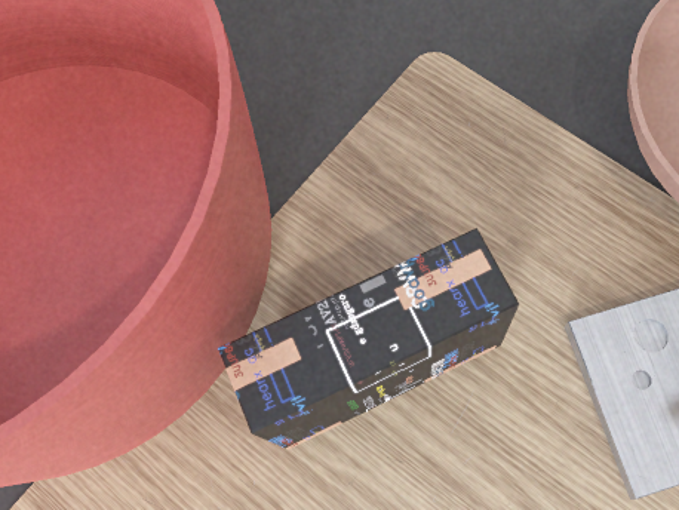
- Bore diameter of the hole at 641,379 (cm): 0.8
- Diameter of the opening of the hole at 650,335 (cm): 1.5
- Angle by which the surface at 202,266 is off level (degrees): 87
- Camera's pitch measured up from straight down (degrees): 20
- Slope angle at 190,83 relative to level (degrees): 83
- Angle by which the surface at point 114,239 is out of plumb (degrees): 90
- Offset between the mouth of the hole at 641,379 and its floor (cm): 0.4
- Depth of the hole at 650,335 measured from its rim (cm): 0.3
